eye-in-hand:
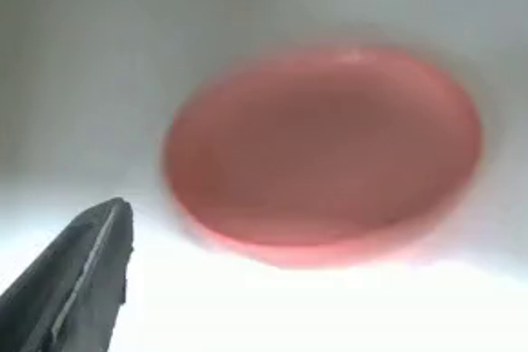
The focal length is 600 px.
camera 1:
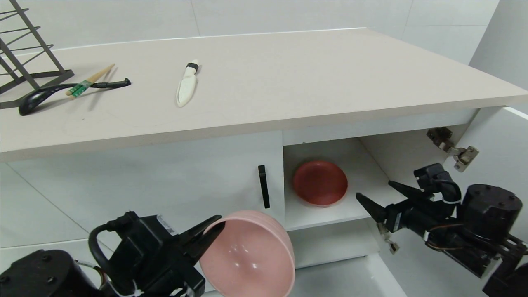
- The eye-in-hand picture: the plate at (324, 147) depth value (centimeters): 37.2
